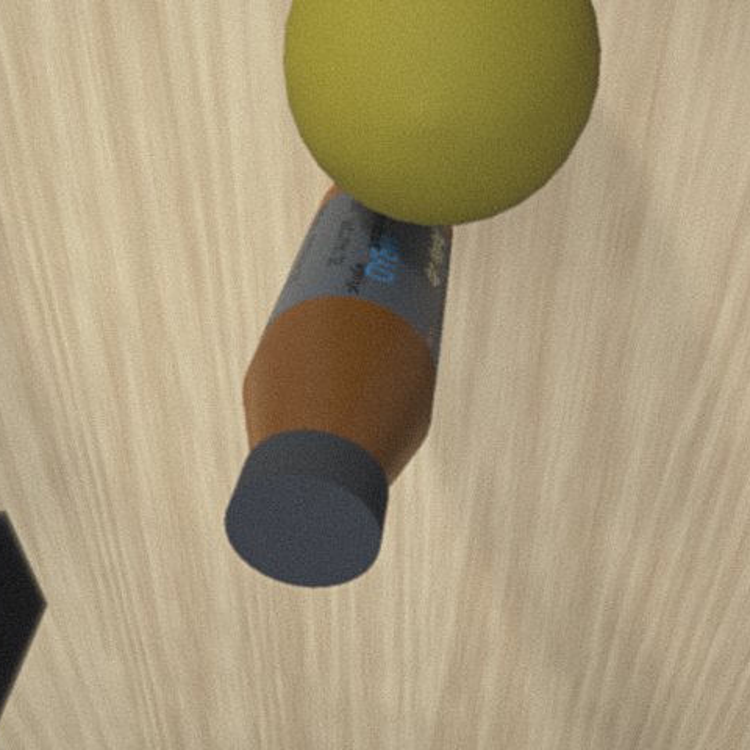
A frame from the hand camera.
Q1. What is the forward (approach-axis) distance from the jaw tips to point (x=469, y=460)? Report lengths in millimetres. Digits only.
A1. 171

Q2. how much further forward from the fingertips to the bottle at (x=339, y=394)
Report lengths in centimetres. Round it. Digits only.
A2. 7

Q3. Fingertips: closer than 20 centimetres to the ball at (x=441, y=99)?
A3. Yes.

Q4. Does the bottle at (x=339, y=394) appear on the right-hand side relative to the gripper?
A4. No.

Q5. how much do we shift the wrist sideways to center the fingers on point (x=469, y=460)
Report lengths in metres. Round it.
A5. right 0.02

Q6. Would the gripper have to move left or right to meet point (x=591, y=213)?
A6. right

